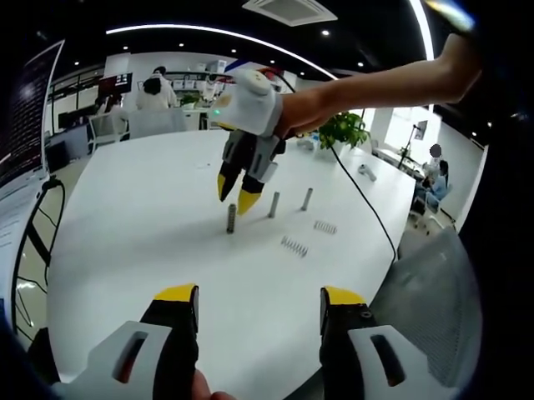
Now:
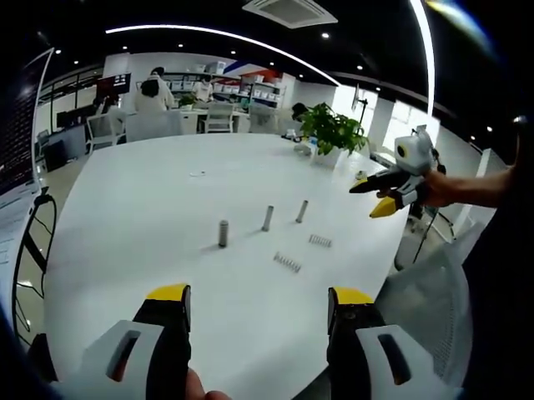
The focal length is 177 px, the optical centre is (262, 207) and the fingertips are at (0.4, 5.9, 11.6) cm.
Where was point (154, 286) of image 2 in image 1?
[162, 281]
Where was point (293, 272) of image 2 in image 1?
[299, 256]
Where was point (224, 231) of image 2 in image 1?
[232, 215]
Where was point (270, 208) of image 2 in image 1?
[276, 195]
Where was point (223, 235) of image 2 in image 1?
[231, 219]
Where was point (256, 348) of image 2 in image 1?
[262, 340]
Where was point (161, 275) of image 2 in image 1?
[168, 263]
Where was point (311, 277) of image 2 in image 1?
[317, 261]
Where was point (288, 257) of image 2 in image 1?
[295, 241]
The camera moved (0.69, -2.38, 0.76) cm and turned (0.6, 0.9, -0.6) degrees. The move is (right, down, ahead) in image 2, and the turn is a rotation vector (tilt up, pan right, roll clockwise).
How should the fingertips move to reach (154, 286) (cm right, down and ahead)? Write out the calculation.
Match in image 1: (162, 281)
Lens distortion: too large to triangulate
Depth ≈ 21.4 cm
Right of the camera ≈ -16.5 cm
Down from the camera ≈ 12.1 cm
From the fingertips = (right, down, depth) - fingertips = (-16.5, 12.1, 21.4) - (0.4, 5.9, 11.6) = (-16.9, 6.2, 9.8) cm
Between the fingers? no
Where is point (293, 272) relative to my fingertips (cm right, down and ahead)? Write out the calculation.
Match in image 1: (299, 256)
Lens distortion: too large to triangulate
Depth ≈ 29.5 cm
Right of the camera ≈ 5.4 cm
Down from the camera ≈ 11.5 cm
From the fingertips = (right, down, depth) - fingertips = (5.4, 11.5, 29.5) - (0.4, 5.9, 11.6) = (5.0, 5.6, 17.9) cm
Between the fingers? no
